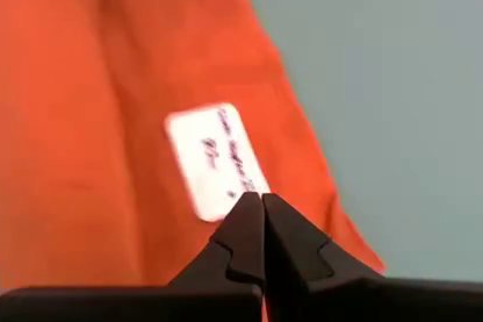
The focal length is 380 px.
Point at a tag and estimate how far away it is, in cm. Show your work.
Pixel: (215, 162)
Edge pixels: (181, 172), (251, 146)
Span in the image = √((251 - 181)² + (172 - 146)²) = 75 px
Actual span ≈ 4.1 cm
Distance from the camera = focal length · actual span / span in the image = 380 · 4.1 / 75 = 20.8 cm
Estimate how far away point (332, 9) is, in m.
0.261
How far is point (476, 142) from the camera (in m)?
0.259
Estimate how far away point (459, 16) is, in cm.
30.3
